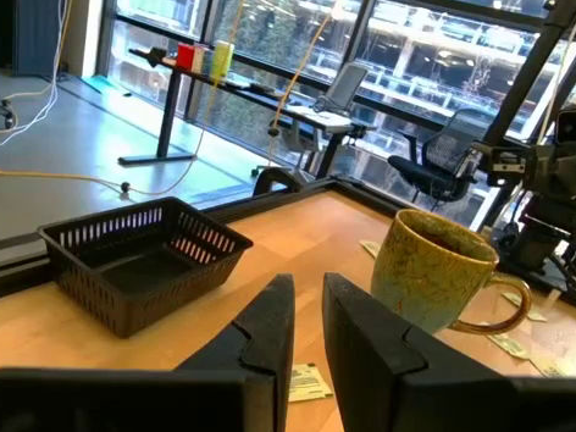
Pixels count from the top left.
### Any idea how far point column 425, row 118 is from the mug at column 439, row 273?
3.31 metres.

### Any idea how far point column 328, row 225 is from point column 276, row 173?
0.13 metres.

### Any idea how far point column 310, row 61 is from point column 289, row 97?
1.35 metres.

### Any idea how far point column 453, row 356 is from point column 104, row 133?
3.66 metres.

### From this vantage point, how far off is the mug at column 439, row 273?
0.36 metres.

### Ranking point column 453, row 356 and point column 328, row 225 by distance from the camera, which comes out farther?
Point column 328, row 225.

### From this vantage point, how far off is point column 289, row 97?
2.50 metres.

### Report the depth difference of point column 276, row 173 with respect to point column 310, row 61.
-2.96 metres.

